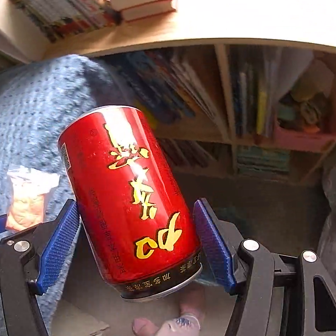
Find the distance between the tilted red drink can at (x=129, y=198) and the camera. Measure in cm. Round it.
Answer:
It's 10 centimeters away.
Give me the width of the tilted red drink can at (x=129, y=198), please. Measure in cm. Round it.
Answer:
Just about 6 centimeters.
